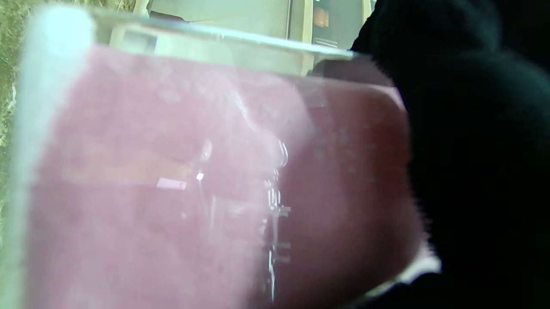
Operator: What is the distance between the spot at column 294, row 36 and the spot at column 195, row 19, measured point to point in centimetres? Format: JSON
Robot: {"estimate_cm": 28.8}
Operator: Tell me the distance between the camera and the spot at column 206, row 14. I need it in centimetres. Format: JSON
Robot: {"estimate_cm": 68.0}
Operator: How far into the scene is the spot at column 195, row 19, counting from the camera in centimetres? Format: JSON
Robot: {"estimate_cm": 67.1}
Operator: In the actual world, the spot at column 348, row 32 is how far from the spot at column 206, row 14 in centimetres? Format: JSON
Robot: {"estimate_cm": 43.4}
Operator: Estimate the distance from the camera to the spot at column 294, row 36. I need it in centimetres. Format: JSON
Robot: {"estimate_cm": 68.8}
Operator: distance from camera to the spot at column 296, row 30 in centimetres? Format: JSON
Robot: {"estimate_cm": 69.7}
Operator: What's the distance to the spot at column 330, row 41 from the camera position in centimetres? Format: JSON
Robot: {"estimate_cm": 70.1}
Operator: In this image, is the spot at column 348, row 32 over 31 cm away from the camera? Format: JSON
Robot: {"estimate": true}
